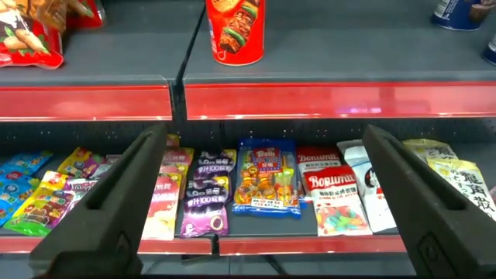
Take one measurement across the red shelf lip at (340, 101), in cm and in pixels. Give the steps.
True size ≈ 4.7 cm
Edges: (340, 82), (340, 118)
Size in pixels = 118 - 82 = 36 px
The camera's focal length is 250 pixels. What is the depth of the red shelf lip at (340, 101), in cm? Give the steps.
Depth = focal length * true size / size in pixels = 250 * 4.7 / 36 = 32.6 cm
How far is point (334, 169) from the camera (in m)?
0.65
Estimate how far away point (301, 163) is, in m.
0.67
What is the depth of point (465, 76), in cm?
31.3
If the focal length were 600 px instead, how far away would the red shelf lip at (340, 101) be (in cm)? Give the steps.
Depth = focal length * true size / size in pixels = 600 * 4.7 / 36 = 78.3 cm
